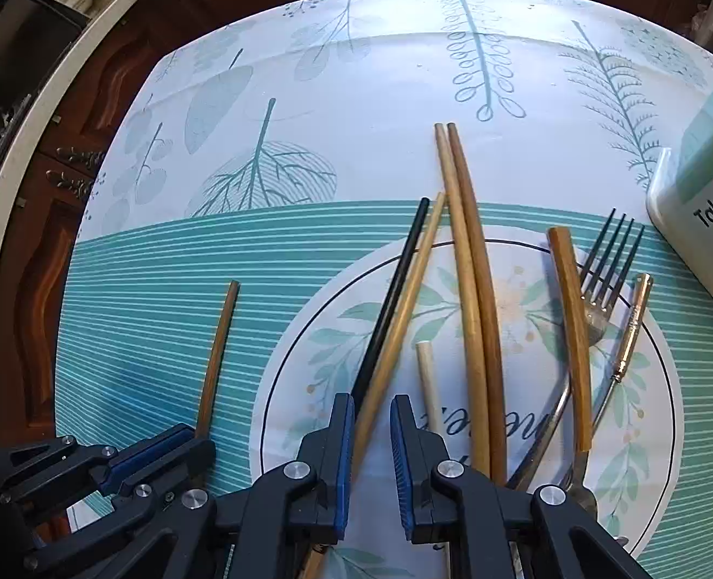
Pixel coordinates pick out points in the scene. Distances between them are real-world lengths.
1. If I drew a straight line from pixel (298, 483) to pixel (132, 275), how long would it be?
About 170 mm.
2. Is pixel (298, 483) out past 200 mm from the camera? True or false?
false
3. How far does the camera sit from pixel (546, 459)?
It's roughly 97 mm from the lens.
4. Pixel (256, 138): less than 400 mm from camera? True or false?
true
5. What distance is there between pixel (459, 497) and pixel (546, 459)?
They're about 54 mm apart.
6. What's the z-distance of pixel (202, 137) from the camera?
178 mm from the camera.
7. Need the camera-distance difference: pixel (132, 275) minus pixel (459, 497).
107 mm behind.
8. What is the depth value of pixel (130, 278)?
174 mm, roughly.
